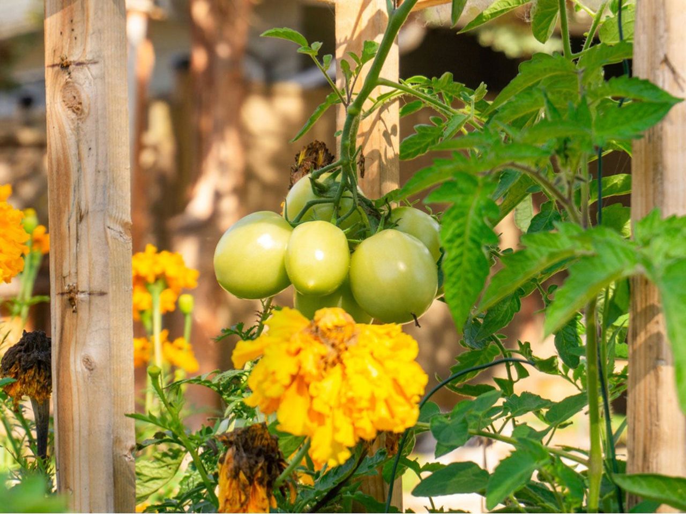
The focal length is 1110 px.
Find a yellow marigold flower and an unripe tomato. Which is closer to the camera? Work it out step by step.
Yellow marigold flower: at (333, 379), depth ≈ 53.0 cm
Unripe tomato: at (393, 277), depth ≈ 60.1 cm
Comparison: 53.0 < 60.1
Closer to the camera: yellow marigold flower
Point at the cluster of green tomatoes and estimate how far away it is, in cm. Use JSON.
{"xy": [333, 256], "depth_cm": 60.4}
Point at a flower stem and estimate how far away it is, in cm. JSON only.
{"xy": [293, 463], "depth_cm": 56.9}
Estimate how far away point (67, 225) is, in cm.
64.4
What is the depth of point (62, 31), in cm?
65.2
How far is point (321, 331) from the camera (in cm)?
54.6
